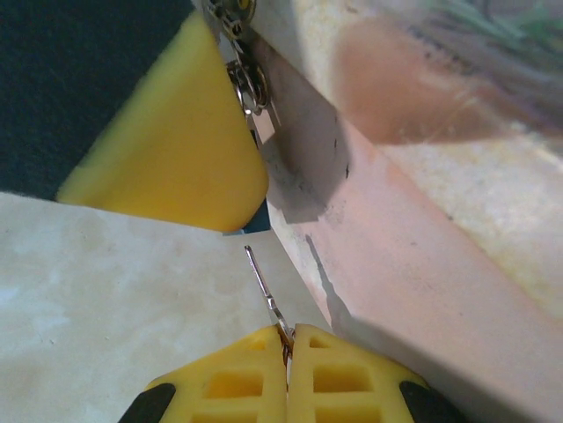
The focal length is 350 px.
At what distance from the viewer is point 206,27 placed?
0.175 feet

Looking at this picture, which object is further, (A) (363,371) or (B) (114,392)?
(B) (114,392)

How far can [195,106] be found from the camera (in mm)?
56

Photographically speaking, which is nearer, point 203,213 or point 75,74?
point 75,74

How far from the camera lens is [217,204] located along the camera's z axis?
7.0cm

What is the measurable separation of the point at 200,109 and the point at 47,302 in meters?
0.141

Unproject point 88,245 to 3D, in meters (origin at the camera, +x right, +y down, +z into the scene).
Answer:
(-0.093, 0.014, 0.165)

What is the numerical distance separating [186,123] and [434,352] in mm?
58

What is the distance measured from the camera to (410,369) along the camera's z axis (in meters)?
0.071

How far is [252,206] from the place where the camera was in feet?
0.256

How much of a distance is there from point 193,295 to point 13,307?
80 mm

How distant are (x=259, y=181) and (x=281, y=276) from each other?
0.270ft

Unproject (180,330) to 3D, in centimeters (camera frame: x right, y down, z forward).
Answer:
(-4.1, 4.7, 14.1)

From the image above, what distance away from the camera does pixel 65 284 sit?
15.5 centimetres

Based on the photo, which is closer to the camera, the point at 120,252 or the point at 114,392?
the point at 114,392

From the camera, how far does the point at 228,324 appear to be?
141 mm

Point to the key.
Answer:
(258, 273)

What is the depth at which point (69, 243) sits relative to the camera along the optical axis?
0.166 meters
